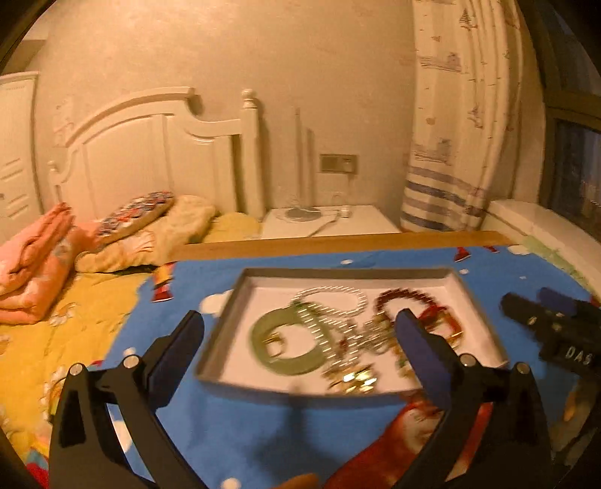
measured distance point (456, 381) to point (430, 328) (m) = 0.183
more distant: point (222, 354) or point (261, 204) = point (261, 204)
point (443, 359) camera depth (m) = 0.064
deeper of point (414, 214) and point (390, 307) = point (414, 214)
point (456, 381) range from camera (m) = 0.054
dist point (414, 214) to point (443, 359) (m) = 0.815
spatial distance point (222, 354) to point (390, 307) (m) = 0.195
